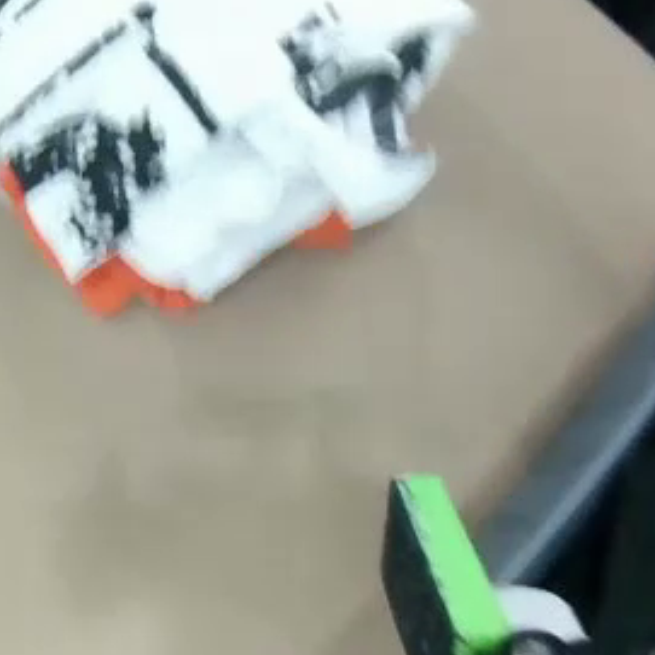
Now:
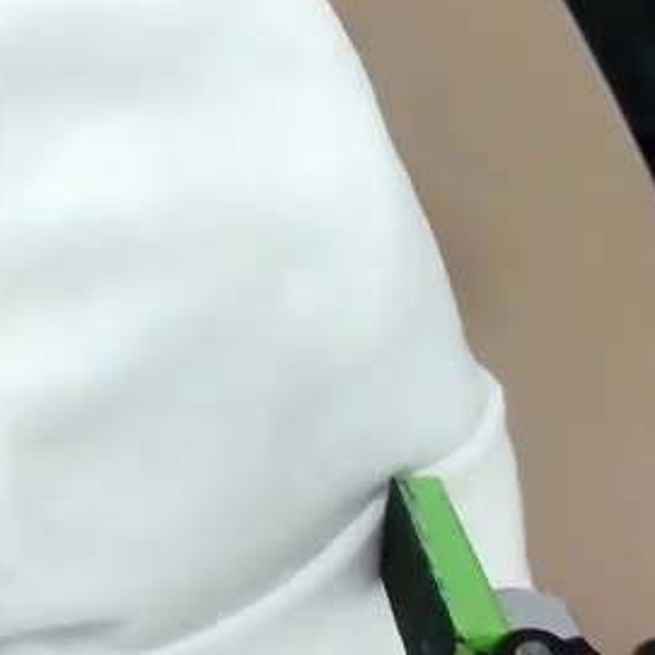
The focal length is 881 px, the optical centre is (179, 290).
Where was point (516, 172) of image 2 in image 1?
out of view
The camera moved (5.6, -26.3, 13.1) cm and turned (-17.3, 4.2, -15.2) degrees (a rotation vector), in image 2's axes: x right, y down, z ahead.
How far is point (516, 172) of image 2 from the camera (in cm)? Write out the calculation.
Match in image 1: out of view, so can't triangulate
Depth by eye ≈ 28.6 cm
